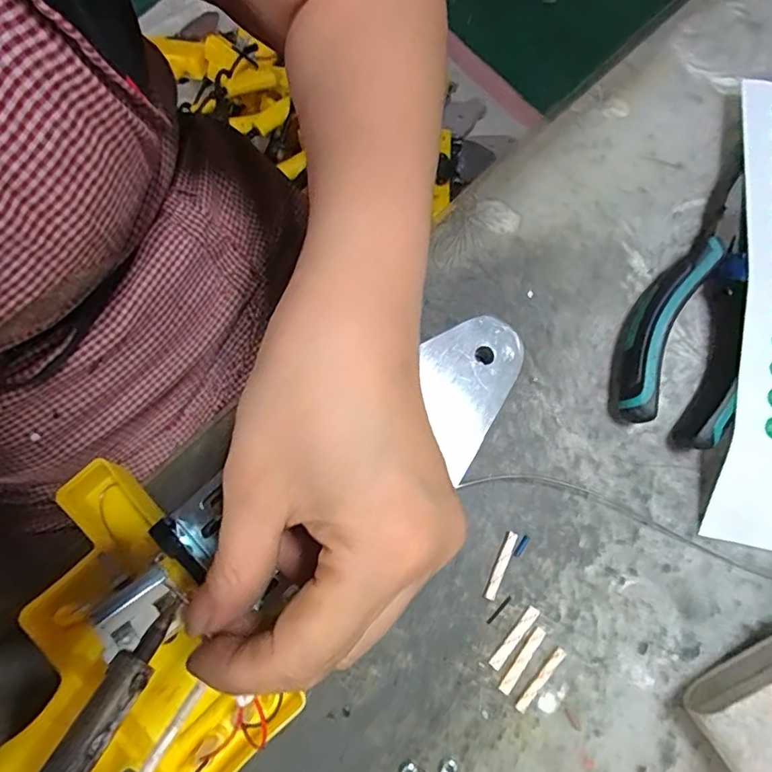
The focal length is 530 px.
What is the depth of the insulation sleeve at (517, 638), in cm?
22.2
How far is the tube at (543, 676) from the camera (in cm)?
22.0
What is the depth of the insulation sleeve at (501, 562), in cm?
22.8
